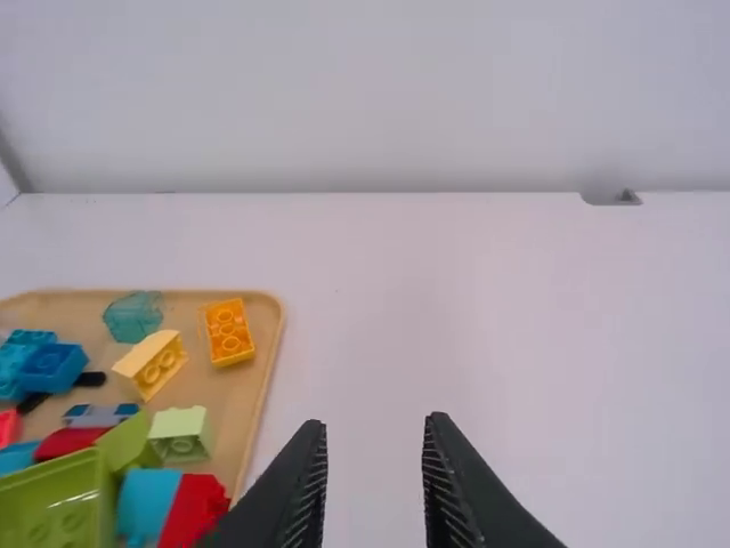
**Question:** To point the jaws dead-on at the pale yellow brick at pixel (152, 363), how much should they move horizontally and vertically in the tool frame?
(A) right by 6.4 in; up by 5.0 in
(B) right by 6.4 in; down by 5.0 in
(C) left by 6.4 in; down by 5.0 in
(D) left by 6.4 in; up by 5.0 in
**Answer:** C

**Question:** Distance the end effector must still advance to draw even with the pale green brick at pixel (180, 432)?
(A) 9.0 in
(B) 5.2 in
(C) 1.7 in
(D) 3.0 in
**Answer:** B

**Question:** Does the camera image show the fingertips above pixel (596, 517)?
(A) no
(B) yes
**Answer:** B

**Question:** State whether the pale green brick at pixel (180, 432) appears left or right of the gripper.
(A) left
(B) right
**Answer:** A

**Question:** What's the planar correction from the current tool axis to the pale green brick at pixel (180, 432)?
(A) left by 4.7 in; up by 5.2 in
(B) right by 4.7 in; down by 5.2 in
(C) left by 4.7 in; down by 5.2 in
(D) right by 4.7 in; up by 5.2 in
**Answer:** C

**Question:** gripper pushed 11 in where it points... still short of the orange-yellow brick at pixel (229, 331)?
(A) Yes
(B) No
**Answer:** B

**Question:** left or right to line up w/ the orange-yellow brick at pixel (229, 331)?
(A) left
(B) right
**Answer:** A

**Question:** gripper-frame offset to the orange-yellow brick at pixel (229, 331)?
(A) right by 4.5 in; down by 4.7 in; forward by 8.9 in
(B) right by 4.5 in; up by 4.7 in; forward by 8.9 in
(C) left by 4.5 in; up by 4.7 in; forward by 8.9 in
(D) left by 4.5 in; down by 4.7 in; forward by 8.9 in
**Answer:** D

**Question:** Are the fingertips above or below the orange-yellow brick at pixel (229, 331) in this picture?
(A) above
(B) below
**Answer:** B

